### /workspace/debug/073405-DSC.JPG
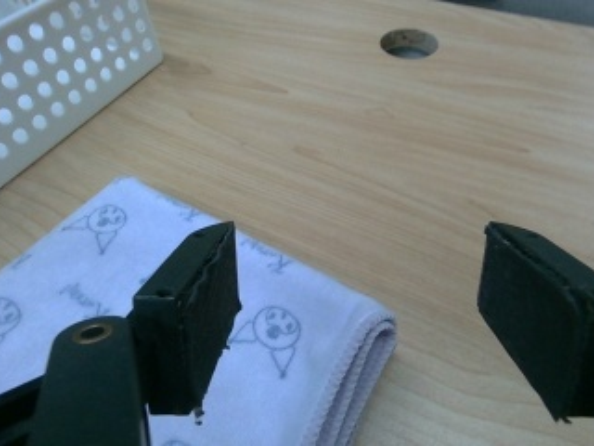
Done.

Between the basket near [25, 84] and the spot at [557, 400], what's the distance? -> about 31 centimeters
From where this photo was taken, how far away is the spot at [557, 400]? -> about 7 centimeters
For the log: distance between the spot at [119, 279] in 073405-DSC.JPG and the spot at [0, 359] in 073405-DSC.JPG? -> about 5 centimeters
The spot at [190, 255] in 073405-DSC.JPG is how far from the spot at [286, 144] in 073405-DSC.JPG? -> about 20 centimeters
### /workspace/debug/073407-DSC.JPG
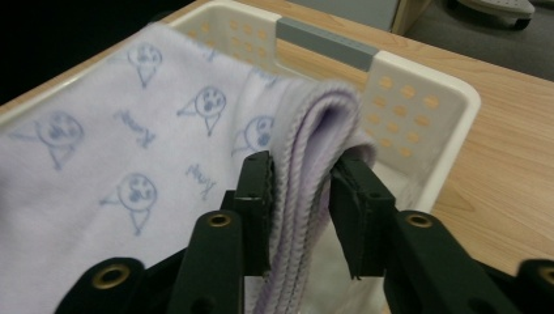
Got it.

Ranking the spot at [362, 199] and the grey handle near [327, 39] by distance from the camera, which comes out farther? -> the grey handle near [327, 39]
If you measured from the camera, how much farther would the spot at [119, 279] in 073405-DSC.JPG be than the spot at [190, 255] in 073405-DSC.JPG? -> about 11 centimeters
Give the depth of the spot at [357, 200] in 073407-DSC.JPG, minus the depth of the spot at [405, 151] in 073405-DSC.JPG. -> -18 centimeters
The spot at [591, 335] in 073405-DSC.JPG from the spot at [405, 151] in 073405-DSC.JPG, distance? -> about 21 centimeters
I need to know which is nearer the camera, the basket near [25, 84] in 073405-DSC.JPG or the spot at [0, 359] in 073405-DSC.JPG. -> the spot at [0, 359] in 073405-DSC.JPG
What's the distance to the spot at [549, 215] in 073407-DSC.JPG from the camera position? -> about 20 centimeters
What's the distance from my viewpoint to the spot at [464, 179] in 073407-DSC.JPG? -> about 22 centimeters
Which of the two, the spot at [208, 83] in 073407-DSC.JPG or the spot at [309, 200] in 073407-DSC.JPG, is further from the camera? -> the spot at [208, 83] in 073407-DSC.JPG
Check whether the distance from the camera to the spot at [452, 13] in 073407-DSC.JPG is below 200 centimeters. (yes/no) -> yes
